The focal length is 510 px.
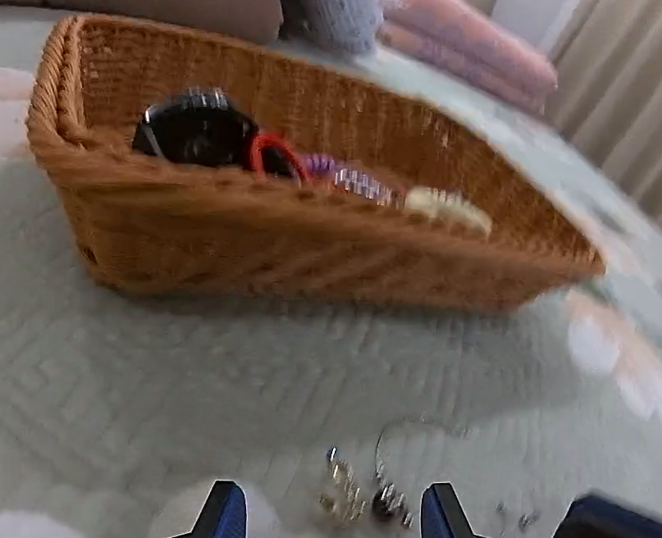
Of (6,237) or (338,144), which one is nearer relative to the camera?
(6,237)

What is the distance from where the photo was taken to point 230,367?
16.8cm

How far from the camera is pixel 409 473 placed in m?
0.163

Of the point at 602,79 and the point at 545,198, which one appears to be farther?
the point at 602,79

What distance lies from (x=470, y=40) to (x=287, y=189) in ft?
4.396

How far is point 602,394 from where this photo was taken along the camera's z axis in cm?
27.3

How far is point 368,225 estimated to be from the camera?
0.509ft

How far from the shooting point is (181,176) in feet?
0.408

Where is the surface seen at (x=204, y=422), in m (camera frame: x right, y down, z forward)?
(-0.039, 0.046, 0.146)

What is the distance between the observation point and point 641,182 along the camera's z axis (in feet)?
5.534

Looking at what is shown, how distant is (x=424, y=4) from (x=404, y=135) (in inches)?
40.39

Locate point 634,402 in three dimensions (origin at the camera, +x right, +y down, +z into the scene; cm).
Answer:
(20.4, 8.1, 28.7)

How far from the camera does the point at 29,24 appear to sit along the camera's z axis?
1.309ft

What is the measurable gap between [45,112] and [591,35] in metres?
2.423

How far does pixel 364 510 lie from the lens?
0.143 m

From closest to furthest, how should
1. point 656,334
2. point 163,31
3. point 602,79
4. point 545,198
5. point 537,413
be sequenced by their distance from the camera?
point 537,413, point 163,31, point 545,198, point 656,334, point 602,79

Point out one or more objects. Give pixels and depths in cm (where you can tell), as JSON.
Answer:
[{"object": "dark bead", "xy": [385, 508], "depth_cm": 14.4}, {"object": "black watch", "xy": [193, 127], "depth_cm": 19.3}, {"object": "purple coil tie", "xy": [349, 176]}, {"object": "cream clip", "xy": [447, 209]}, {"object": "brown wicker basket", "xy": [267, 238]}, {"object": "red hair tie", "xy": [275, 156]}]

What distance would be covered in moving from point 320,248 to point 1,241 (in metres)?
0.124
